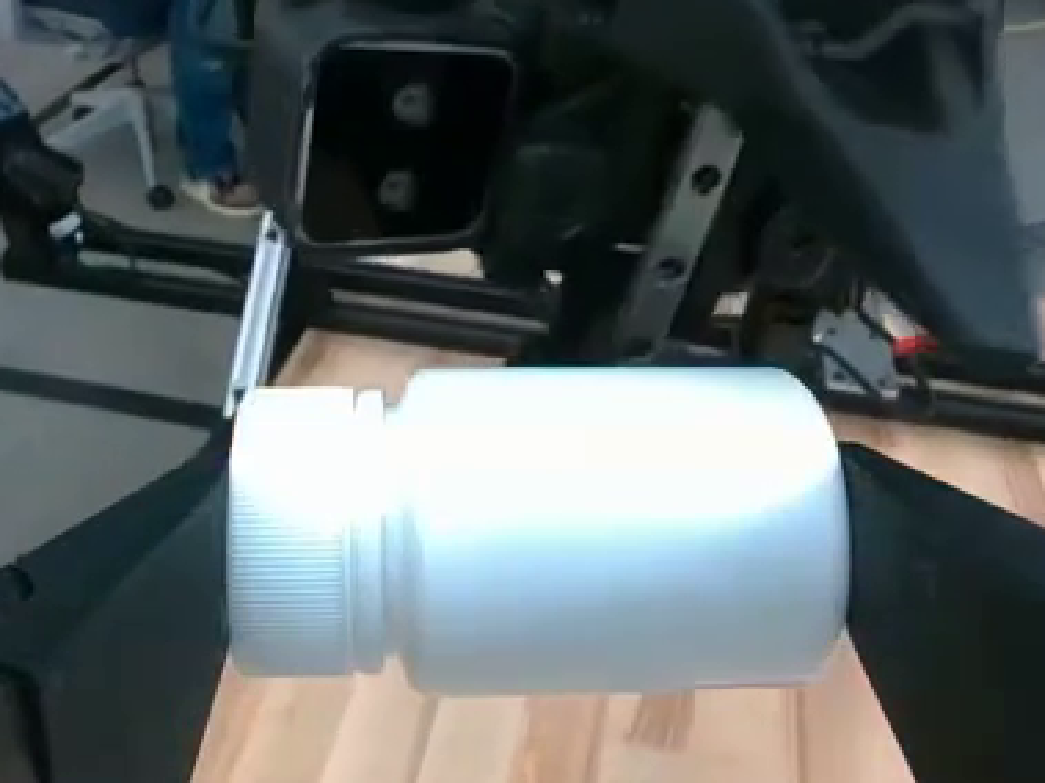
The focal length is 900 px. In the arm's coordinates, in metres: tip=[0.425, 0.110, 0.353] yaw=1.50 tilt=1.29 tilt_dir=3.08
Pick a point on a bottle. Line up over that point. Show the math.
Bottle: at (550, 527)
Going straight down, the gripper lands at: (557, 495)
Error right in the picture ≈ -0.001 m
Error up in the picture ≈ -0.011 m
Picture right, in the arm's axes = (cos(yaw), sin(yaw)) = (cos(1.50), sin(1.50)) = (0.071, 0.997)
Picture up, in the arm's axes = (-sin(yaw), cos(yaw)) = (-0.997, 0.071)
Move = error right × picture right + error up × picture up = -0.001 × (0.071, 0.997) + (-0.011) × (-0.997, 0.071) = (0.011, -0.002) m
Target = tip + move = (0.425, 0.110) + (0.011, -0.002) = (0.436, 0.108) m
Distance to move = √(0.011² + (-0.002)²) = 0.011 m
Lined up already (within 0.02 m)? 0.011 < 0.02, so yes
